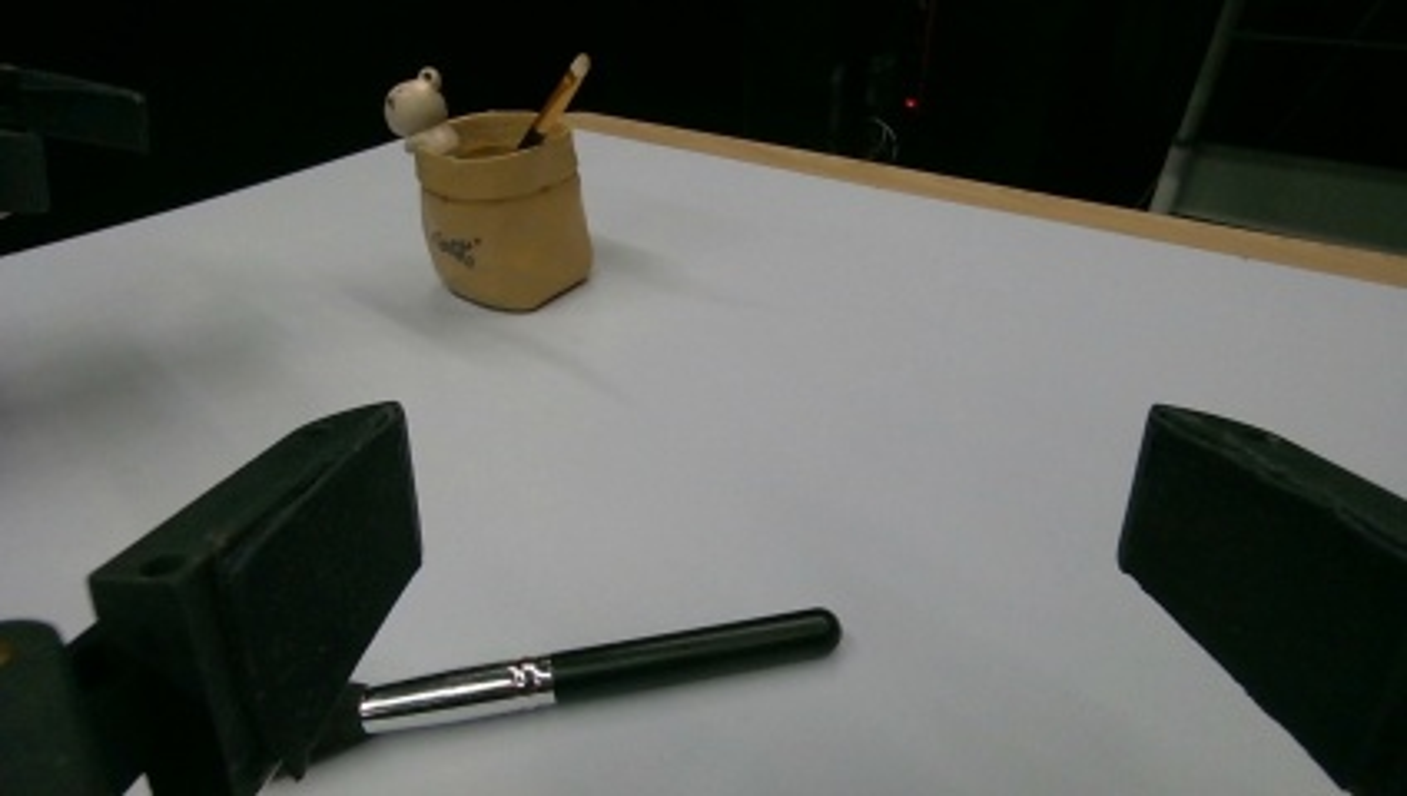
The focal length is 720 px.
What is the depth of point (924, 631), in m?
0.192
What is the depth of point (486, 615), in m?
0.207
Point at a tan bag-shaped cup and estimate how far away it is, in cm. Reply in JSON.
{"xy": [499, 194], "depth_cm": 31.8}
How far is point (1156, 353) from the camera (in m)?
0.292
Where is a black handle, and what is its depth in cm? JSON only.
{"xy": [608, 671], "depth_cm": 17.7}
